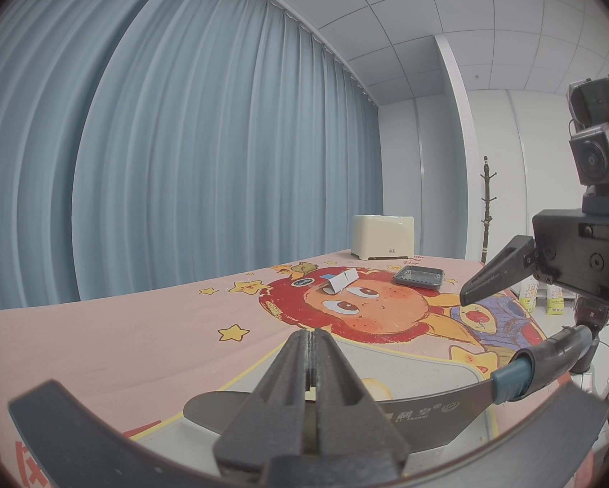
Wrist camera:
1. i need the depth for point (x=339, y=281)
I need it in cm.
approximately 34.9 centimeters
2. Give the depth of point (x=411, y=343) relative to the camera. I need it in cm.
approximately 17.4 centimeters
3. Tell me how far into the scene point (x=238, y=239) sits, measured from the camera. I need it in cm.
approximately 97.3 centimeters
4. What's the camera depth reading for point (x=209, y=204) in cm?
approximately 83.0 centimeters
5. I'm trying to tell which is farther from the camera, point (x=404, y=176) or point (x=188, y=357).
point (x=404, y=176)
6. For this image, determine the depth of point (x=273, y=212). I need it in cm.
approximately 111.8 centimeters
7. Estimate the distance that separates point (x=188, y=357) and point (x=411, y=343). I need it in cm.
approximately 22.9 centimeters
